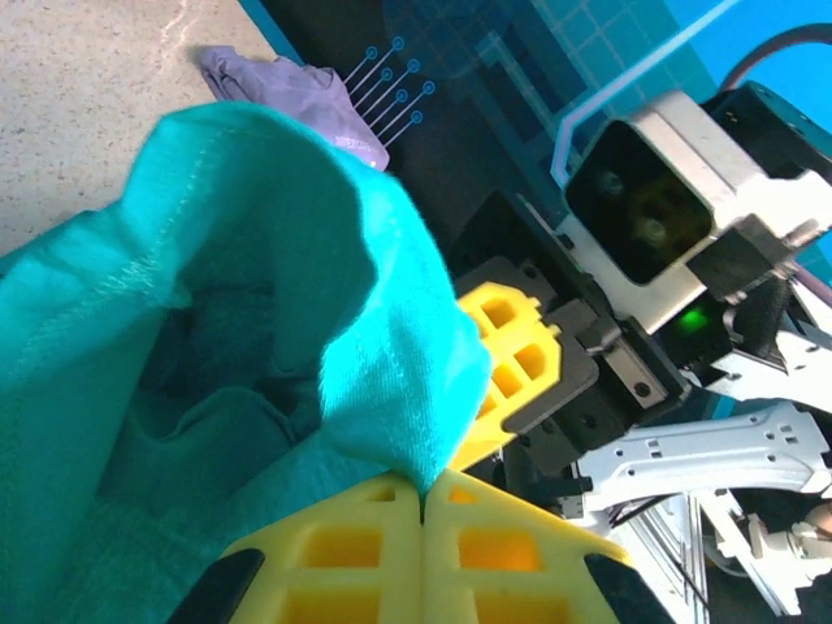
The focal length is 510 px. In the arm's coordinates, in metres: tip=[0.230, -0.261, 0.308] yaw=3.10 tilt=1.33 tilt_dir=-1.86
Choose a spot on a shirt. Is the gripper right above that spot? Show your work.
Shirt: at (378, 377)
Going straight down, the gripper lands: below the image
Gap right in the image ≈ -0.016 m
Gap up in the image ≈ 0.016 m
Image right, in the arm's axes = (cos(yaw), sin(yaw)) = (cos(3.10), sin(3.10)) = (-0.999, 0.042)
Image up, in the arm's axes = (-sin(yaw), cos(yaw)) = (-0.042, -0.999)
Move = gap right × image right + gap up × image up = -0.016 × (-0.999, 0.042) + 0.016 × (-0.042, -0.999) = (0.015, -0.017) m
Goal = tip + move = (0.230, -0.261) + (0.015, -0.017) = (0.245, -0.278) m
Distance to move = √(0.015² + (-0.017)²) = 0.023 m
Lined up (within 0.02 m)? 0.023 ≥ 0.02, so no
